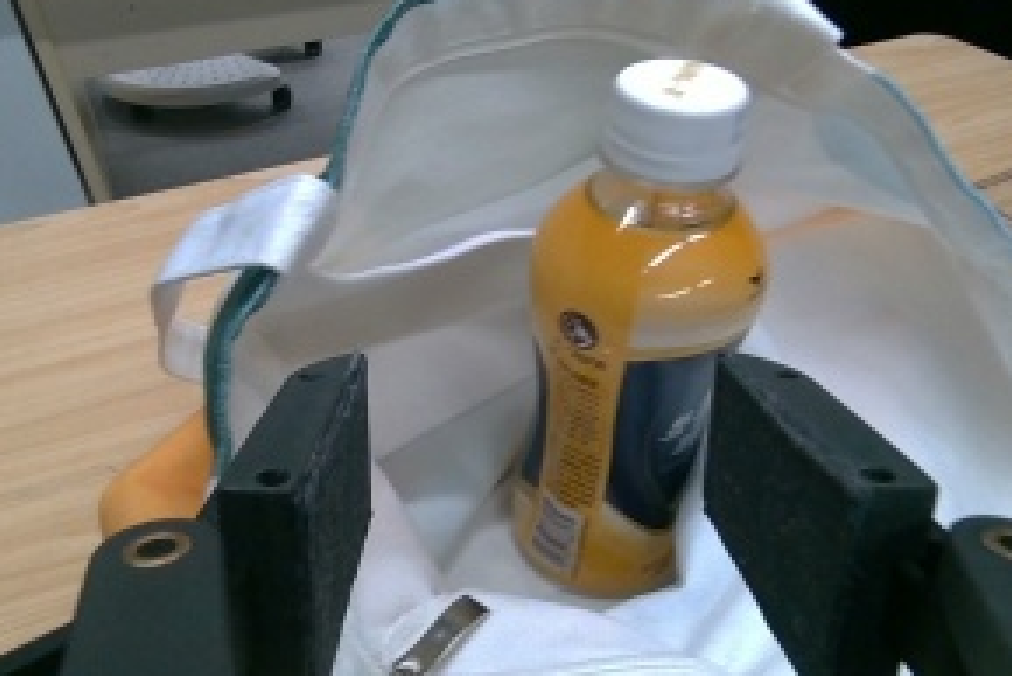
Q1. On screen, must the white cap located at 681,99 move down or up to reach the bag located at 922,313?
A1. down

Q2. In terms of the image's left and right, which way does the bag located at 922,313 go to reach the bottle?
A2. left

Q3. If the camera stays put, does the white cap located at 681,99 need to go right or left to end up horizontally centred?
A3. left

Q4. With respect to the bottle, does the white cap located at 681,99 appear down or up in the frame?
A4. up

